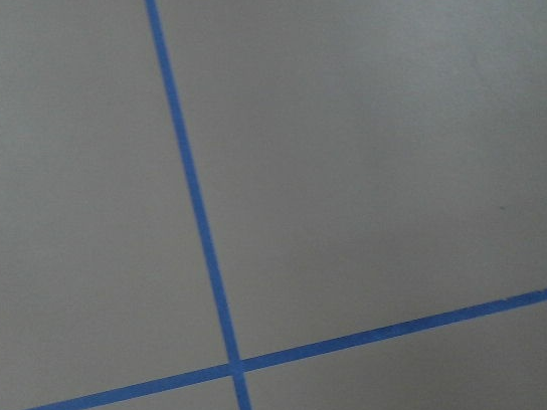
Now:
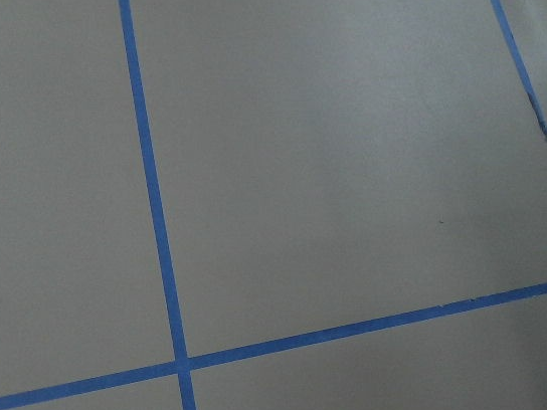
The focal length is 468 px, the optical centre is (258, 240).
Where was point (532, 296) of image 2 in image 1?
out of view
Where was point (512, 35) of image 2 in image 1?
out of view
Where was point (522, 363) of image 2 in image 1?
out of view
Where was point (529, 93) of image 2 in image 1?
out of view
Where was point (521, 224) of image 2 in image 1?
out of view
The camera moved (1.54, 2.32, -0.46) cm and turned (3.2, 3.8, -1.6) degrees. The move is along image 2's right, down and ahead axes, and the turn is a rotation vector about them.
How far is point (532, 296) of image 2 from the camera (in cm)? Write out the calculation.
Same point in image 1: out of view, so can't triangulate
Depth by eye ≈ 43.6 cm
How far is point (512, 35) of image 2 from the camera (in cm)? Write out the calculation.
Same point in image 1: out of view, so can't triangulate
Depth by eye ≈ 50.9 cm
